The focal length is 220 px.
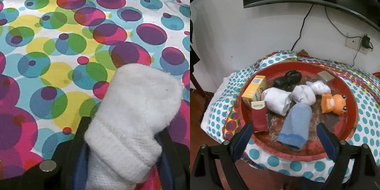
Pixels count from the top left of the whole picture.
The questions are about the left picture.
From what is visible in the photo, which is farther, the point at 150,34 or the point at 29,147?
the point at 150,34

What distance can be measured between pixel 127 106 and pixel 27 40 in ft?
0.37

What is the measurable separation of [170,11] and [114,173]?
18.0cm

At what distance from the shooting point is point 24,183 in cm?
7.2

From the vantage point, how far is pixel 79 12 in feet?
0.64

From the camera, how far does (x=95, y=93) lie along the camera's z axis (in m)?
0.15

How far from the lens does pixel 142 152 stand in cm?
8.8

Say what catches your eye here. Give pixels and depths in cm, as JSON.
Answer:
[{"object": "white sock", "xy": [131, 126], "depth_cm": 9.1}]

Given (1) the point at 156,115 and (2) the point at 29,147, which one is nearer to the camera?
(1) the point at 156,115

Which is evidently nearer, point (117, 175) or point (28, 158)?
point (117, 175)

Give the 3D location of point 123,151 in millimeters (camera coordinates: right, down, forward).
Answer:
(11, 23, 89)

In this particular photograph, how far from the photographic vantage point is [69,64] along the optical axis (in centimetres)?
16.1

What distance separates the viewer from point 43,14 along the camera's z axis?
0.19 m

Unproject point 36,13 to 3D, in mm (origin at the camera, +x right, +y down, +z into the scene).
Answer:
(-55, -73, 189)

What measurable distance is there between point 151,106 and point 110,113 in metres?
0.02

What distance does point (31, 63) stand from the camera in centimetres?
15.9

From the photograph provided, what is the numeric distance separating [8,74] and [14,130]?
44 millimetres

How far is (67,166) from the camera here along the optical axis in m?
0.08
